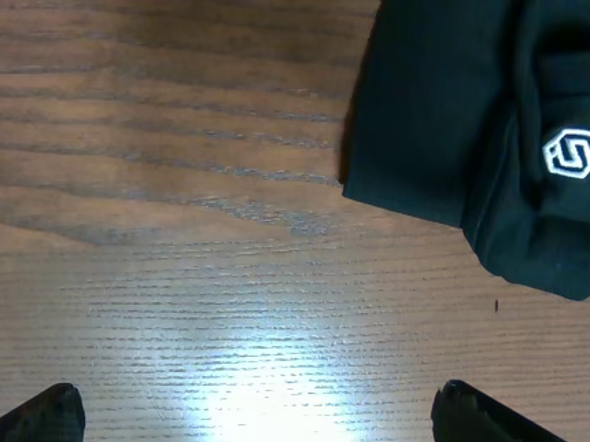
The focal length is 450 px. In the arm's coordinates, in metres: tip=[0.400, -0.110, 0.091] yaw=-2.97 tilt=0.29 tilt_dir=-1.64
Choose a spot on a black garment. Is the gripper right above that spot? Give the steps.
Black garment: pixel (498, 74)
Going straight down, the gripper lands at: (241, 285)
Error right in the image: about 0.102 m
Error up in the image: about 0.088 m
Image right, in the arm's axes = (cos(yaw), sin(yaw)) = (cos(-2.97), sin(-2.97)) = (-0.985, -0.171)
Image up, in the arm's axes = (-sin(yaw), cos(yaw)) = (0.171, -0.985)
Move = error right * image right + error up * image up = 0.102 * (-0.985, -0.171) + 0.088 * (0.171, -0.985) = (-0.085, -0.104) m
Target = tip + move = (0.400, -0.110) + (-0.085, -0.104) = (0.315, -0.214) m
Distance to move = sqrt((-0.085)^2 + (-0.104)^2) = 0.134 m
Lined up (within 0.02 m)? 0.134 >= 0.02, so no
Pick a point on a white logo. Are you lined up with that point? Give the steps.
White logo: pixel (575, 148)
Going straight down, the gripper lands at: (241, 285)
Error right in the image: about 0.114 m
Error up in the image: about 0.058 m
Image right, in the arm's axes = (cos(yaw), sin(yaw)) = (cos(-2.97), sin(-2.97)) = (-0.985, -0.171)
Image up, in the arm's axes = (-sin(yaw), cos(yaw)) = (0.171, -0.985)
Move = error right * image right + error up * image up = 0.114 * (-0.985, -0.171) + 0.058 * (0.171, -0.985) = (-0.102, -0.077) m
Target = tip + move = (0.400, -0.110) + (-0.102, -0.077) = (0.298, -0.187) m
Distance to move = sqrt((-0.102)^2 + (-0.077)^2) = 0.128 m
Lined up (within 0.02 m)? 0.128 >= 0.02, so no
